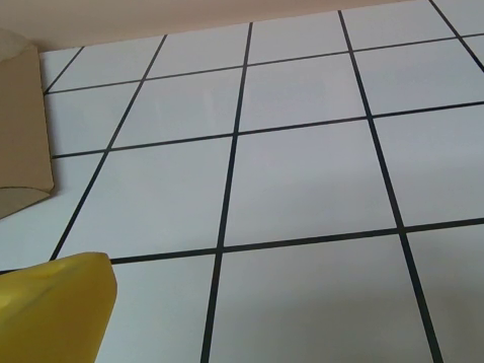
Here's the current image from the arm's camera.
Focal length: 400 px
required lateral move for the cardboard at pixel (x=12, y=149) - Left.
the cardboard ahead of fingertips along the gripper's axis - 207 millimetres.
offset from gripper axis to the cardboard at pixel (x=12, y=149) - Left: 234 millimetres; down: 88 millimetres.
